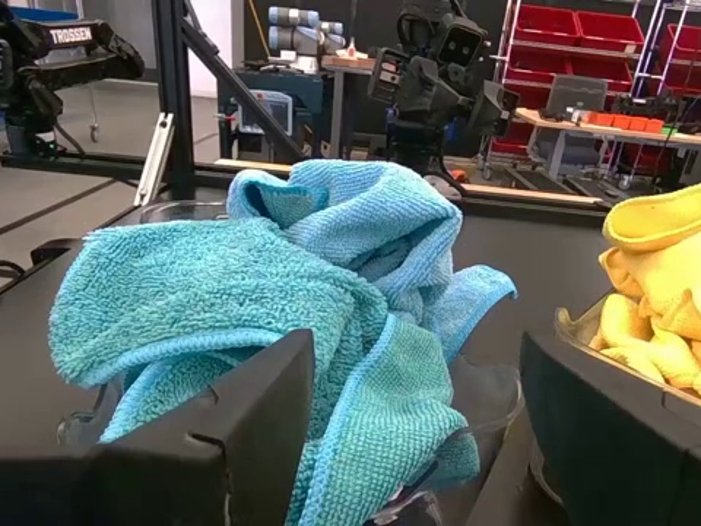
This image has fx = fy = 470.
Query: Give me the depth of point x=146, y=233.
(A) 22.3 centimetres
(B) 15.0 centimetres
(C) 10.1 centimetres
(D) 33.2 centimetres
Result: A
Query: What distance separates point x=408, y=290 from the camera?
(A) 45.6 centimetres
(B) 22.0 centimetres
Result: B
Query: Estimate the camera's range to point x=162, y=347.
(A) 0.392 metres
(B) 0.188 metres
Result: B
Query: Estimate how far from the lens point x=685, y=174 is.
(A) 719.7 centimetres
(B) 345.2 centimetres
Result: B
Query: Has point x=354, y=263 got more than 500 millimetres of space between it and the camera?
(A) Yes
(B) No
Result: B
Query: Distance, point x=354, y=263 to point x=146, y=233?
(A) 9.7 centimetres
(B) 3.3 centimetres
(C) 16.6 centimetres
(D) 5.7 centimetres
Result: A
